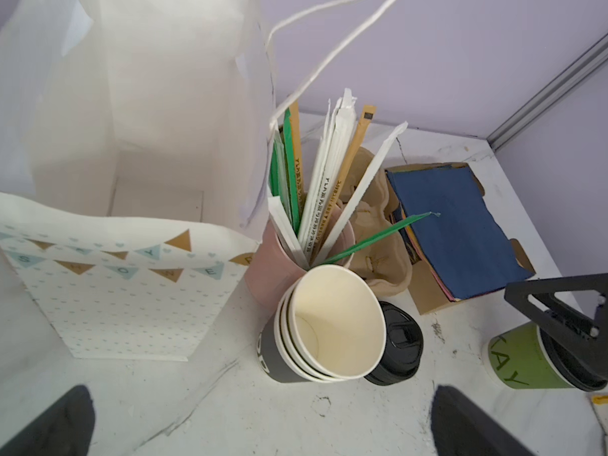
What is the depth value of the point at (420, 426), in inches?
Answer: I'd say 17.2 in.
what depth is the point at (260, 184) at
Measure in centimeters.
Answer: 17.6 cm or so.
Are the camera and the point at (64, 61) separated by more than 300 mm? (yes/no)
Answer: no
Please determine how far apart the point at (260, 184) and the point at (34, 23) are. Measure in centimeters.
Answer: My estimate is 14.6 cm.
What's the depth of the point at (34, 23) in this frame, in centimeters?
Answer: It's 16.2 cm away.
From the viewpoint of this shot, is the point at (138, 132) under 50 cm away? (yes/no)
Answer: yes
